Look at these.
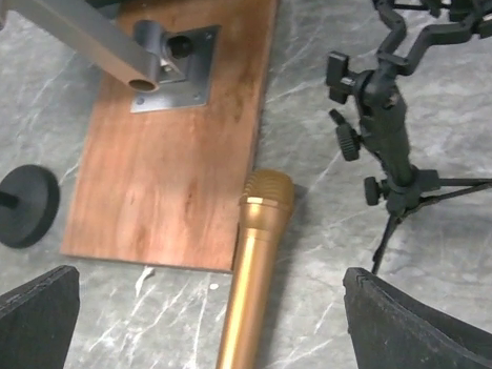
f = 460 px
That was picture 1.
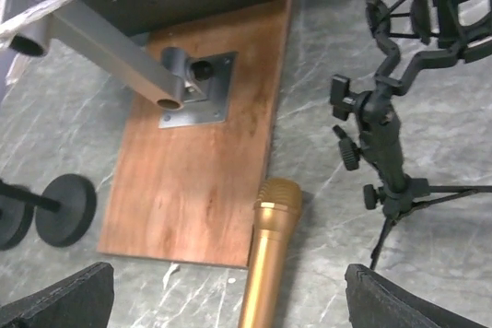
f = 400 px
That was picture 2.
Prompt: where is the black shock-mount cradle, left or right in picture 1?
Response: Right.

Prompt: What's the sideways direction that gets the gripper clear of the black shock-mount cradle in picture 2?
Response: Left.

